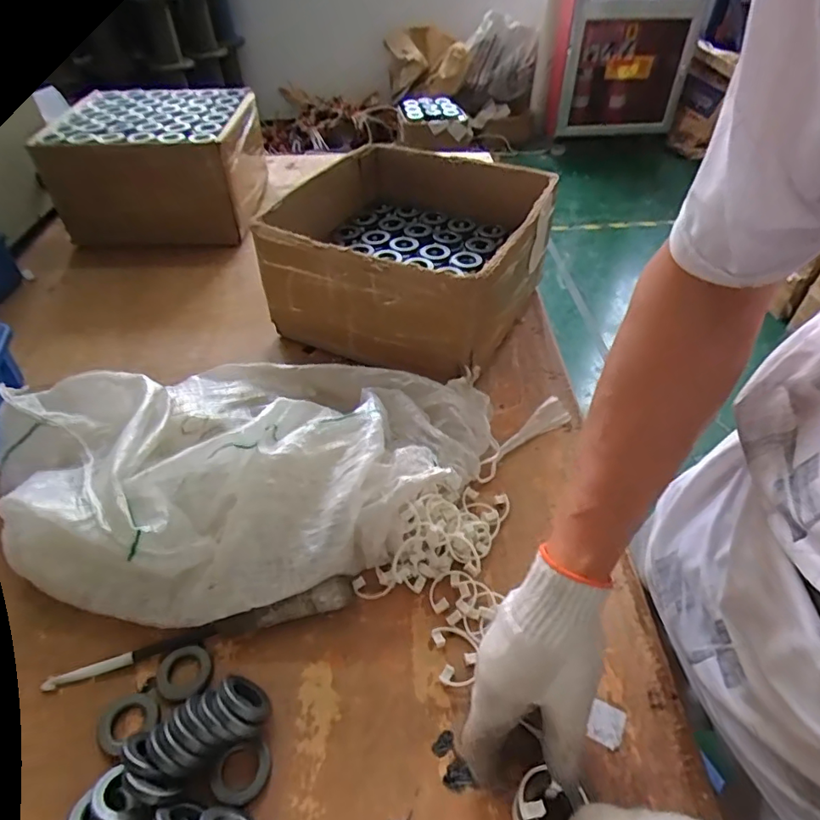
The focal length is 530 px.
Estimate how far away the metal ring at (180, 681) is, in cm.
44.0
